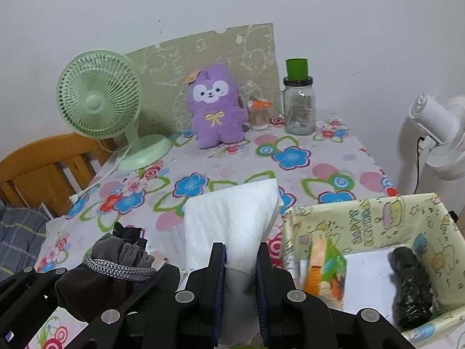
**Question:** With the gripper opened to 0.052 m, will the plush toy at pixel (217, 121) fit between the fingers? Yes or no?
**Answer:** No.

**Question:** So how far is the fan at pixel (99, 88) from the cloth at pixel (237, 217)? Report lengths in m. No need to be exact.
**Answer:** Looks like 0.47 m.

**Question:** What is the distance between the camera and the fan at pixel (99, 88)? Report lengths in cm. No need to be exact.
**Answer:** Close to 41 cm.

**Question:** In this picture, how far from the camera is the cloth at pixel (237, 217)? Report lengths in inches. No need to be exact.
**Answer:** 5 in or so.

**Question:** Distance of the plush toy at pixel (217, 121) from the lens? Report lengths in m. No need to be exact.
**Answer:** It's 0.56 m away.

